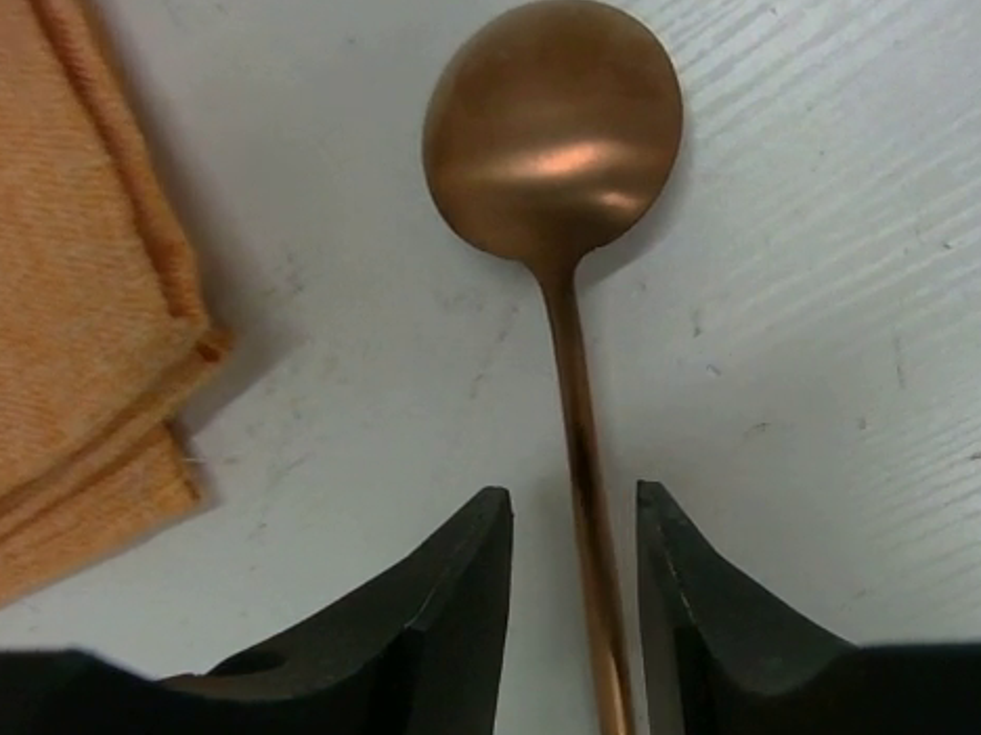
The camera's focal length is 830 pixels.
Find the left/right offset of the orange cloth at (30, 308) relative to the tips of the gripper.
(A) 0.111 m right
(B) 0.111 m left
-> (B)
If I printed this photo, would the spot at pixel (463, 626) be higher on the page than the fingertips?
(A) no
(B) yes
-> (A)
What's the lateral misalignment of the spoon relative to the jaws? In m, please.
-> 0.003 m left
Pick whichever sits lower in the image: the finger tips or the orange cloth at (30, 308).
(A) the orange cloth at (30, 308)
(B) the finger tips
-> (B)
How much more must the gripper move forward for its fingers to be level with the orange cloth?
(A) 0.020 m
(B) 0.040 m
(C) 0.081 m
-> (B)
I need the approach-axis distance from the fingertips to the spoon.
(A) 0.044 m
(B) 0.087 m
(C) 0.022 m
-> (A)
